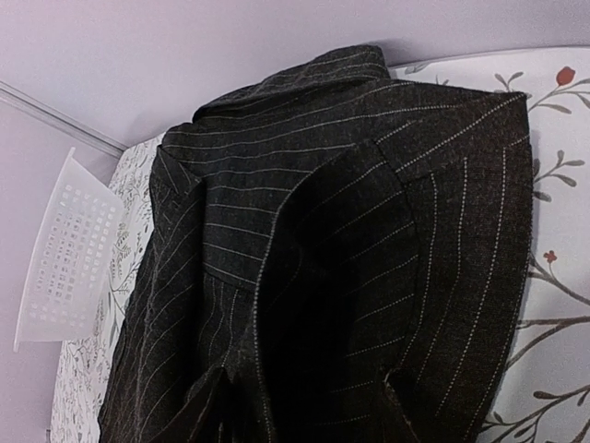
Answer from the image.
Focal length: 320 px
Is the target, the black cloth at x=330, y=283, left or right of where the fingers are? Right.
